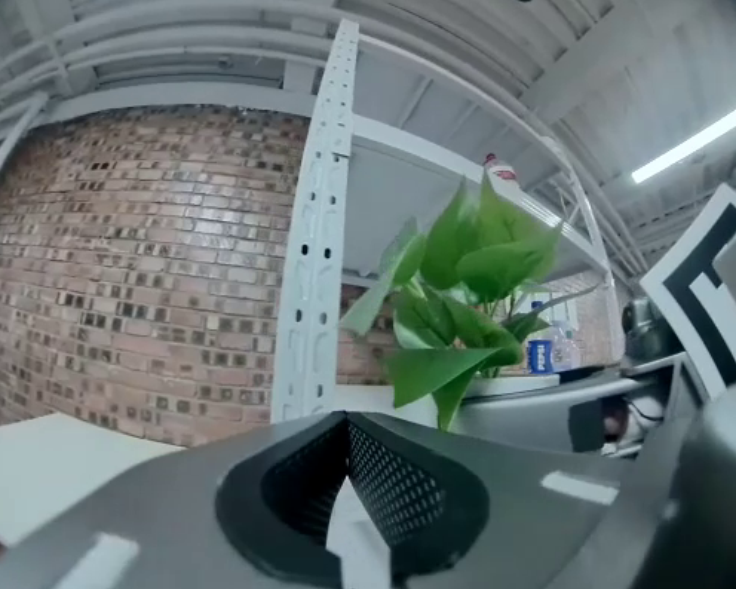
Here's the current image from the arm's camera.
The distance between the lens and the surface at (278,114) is 97 cm.
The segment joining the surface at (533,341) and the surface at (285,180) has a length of 105 cm.
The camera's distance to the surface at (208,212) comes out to 73 cm.
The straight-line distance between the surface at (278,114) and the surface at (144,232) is 89 cm.
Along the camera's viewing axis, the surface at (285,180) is 89 cm out.
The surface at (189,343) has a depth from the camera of 61 cm.
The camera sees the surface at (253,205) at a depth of 81 cm.
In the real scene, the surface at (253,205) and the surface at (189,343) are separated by 58 cm, point to point.
